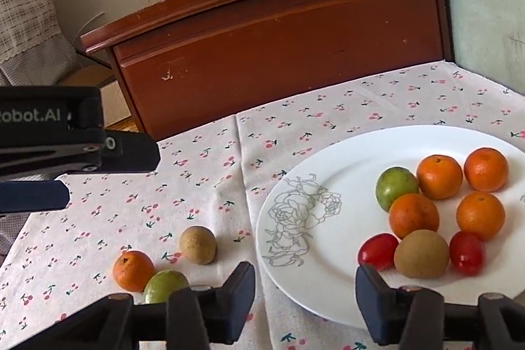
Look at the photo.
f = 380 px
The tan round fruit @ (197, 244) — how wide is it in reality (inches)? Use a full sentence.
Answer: A gripper closing on the tan round fruit @ (197, 244) needs an opening of about 1.1 inches.
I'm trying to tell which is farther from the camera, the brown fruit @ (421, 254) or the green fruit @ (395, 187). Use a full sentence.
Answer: Comparing how far the brown fruit @ (421, 254) and the green fruit @ (395, 187) are from the camera, the farther is the green fruit.
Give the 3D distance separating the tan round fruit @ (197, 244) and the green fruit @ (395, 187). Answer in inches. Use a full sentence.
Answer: Going straight from the tan round fruit @ (197, 244) to the green fruit @ (395, 187) covers 5.4 inches.
